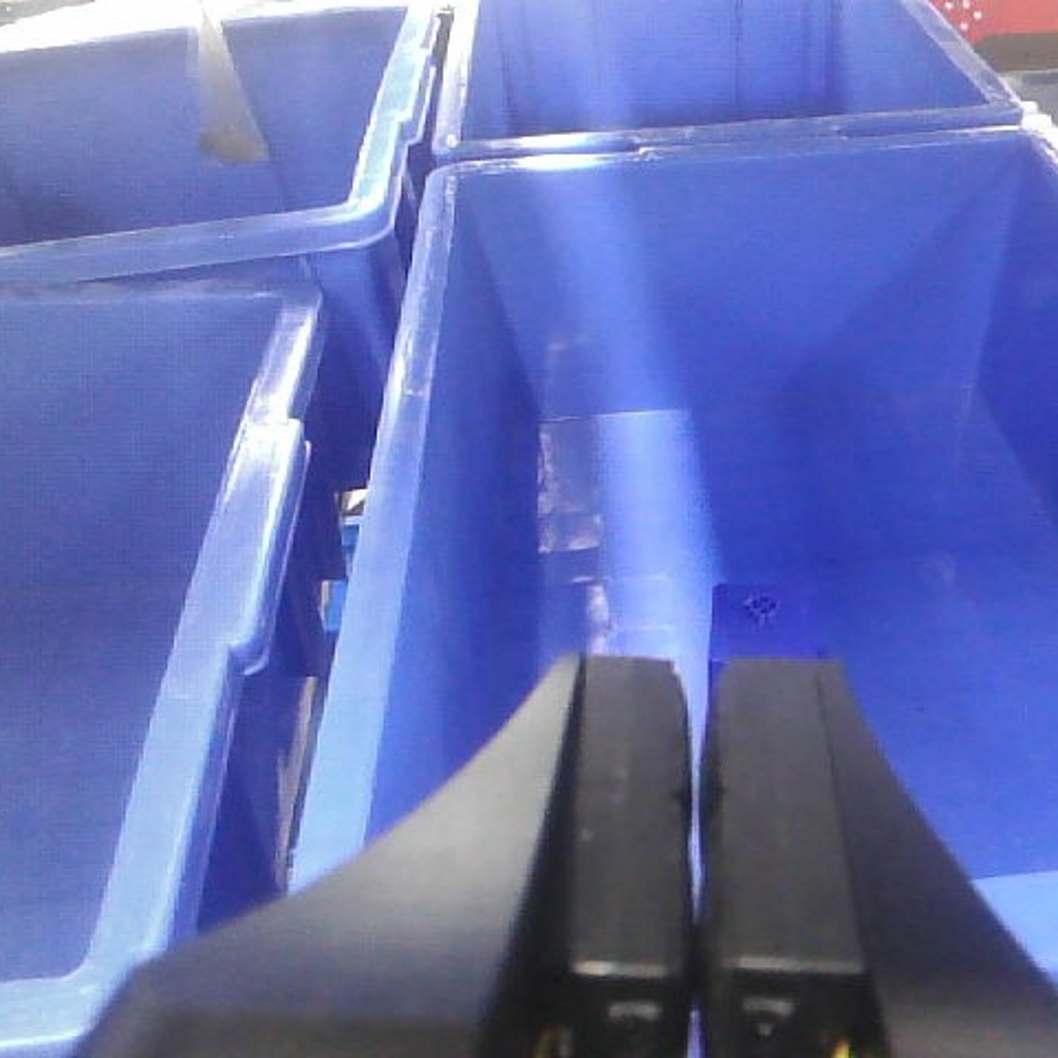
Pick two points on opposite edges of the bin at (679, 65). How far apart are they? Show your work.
Real span ≈ 34.5 cm
Opposite edges: (444, 82), (967, 46)
Apparent span = √((967 − 444)² + (82 − 46)²) = 524 px
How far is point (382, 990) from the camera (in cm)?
6.2
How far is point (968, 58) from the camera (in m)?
0.712
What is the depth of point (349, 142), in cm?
79.4
